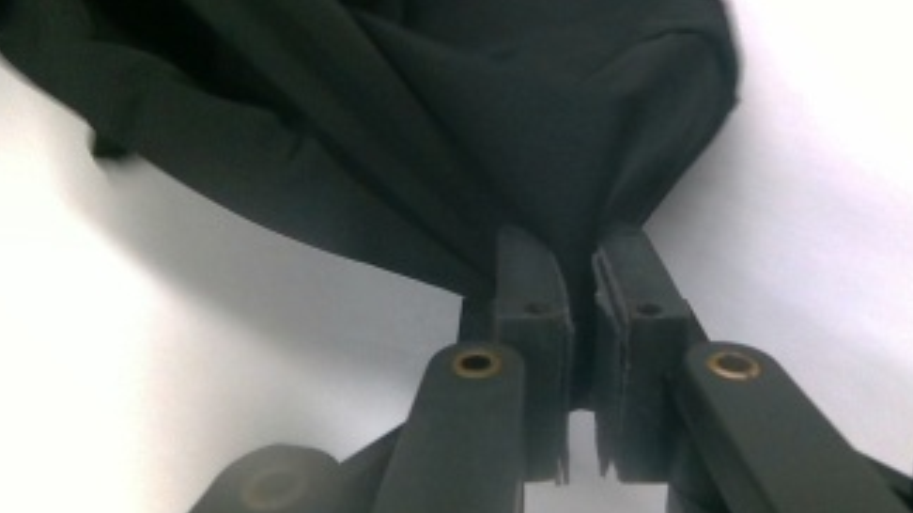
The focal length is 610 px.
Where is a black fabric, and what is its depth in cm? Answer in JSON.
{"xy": [418, 66], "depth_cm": 15.4}
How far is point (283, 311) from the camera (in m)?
0.18
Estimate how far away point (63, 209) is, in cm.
21.8
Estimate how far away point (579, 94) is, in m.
0.14
